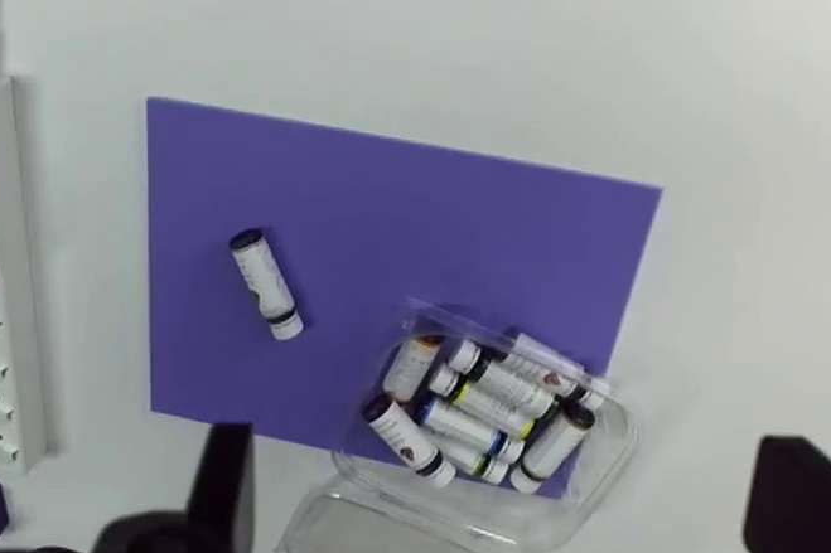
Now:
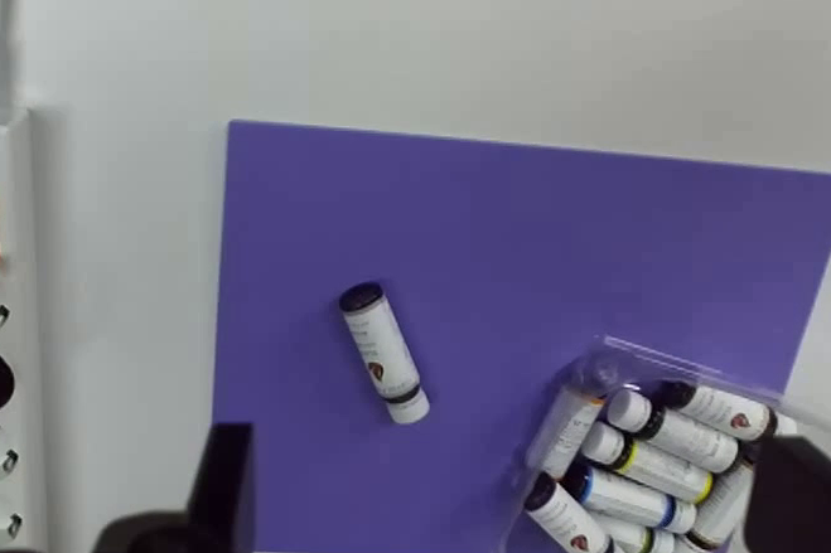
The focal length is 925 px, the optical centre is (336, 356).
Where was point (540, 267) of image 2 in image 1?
[389, 233]
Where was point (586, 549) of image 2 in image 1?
[413, 459]
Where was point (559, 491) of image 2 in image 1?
[393, 410]
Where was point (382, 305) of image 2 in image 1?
[258, 247]
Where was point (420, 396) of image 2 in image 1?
[294, 319]
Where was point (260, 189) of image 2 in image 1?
[172, 149]
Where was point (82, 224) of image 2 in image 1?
[50, 161]
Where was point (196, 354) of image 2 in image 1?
[134, 265]
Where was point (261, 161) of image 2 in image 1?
[174, 131]
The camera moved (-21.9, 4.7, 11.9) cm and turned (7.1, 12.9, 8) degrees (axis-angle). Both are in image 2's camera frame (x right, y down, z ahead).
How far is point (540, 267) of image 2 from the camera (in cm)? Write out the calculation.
Match in image 1: (389, 233)
Lens distortion: small
Without the rotation = (389, 233) rotated by (-7.1, -12.9, -8) degrees = (170, 356)
Shift in x = 170 − 540 = -370 px
Pixels from centre = 170 − 336 = -166 px
Depth = (focal length × move right − pixels from centre × move ahead) / shift = (925 × (-21.9) − (-166) × 11.9) / (-370) = (-20257.5 − (-1975.4)) / (-370) = -18282.1 / (-370) = 49.4 cm
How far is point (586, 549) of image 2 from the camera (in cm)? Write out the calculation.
Match in image 1: (413, 459)
Lens distortion: small
Without the rotation = (413, 459) rotated by (-7.1, -12.9, -8) degrees = (226, 581)
Shift in x = 226 − 586 = -360 px
Pixels from centre = 226 − 336 = -110 px
Depth = (focal length × move right − pixels from centre × move ahead) / shift = (925 × (-21.9) − (-110) × 11.9) / (-360) = (-20257.5 − (-1309)) / (-360) = -18948.5 / (-360) = 52.6 cm
